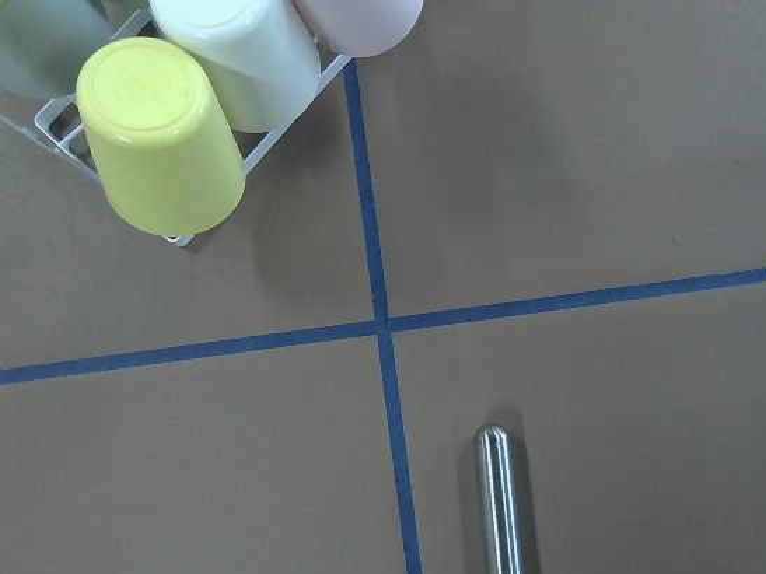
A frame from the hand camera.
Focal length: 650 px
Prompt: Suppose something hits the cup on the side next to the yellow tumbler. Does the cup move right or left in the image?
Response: left

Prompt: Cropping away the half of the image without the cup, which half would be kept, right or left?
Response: left

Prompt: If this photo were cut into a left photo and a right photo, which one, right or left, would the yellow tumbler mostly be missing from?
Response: right

